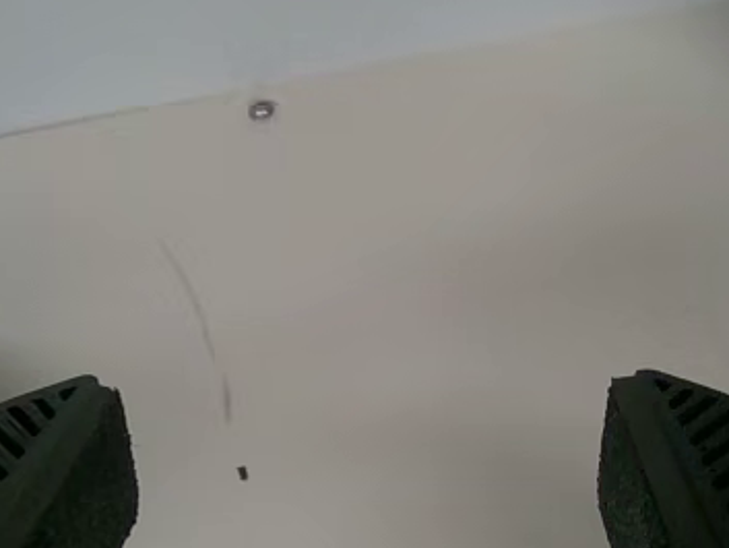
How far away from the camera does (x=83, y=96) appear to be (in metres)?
0.451

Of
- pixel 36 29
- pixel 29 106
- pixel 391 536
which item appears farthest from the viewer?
pixel 29 106

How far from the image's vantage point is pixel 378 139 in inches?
17.48

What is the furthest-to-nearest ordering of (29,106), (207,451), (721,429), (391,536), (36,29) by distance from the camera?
(29,106), (36,29), (207,451), (391,536), (721,429)

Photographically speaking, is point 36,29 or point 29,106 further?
point 29,106

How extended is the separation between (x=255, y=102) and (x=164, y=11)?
0.069 metres

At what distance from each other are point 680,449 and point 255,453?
0.918 ft

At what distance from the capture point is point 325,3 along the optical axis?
433 mm

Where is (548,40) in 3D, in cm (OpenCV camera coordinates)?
(10.9, -13.7, 47.5)

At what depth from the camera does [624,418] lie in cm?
10.6

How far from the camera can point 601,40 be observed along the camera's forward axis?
1.552 ft

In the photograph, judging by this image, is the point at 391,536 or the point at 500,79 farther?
the point at 500,79

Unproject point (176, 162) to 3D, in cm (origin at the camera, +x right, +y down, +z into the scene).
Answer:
(-10.0, -5.9, 44.5)

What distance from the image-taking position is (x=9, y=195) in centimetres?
44.1

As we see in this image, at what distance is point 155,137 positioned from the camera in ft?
1.491

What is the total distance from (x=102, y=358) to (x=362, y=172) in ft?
0.528

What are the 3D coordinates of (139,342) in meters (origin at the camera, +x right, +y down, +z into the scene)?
(-0.106, 0.033, 0.389)

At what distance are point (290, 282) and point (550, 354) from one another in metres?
0.131

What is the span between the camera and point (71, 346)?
0.391 metres

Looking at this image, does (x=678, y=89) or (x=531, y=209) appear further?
(x=678, y=89)

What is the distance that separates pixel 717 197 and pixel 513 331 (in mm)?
136

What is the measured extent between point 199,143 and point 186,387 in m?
0.144

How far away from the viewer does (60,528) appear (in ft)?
0.313
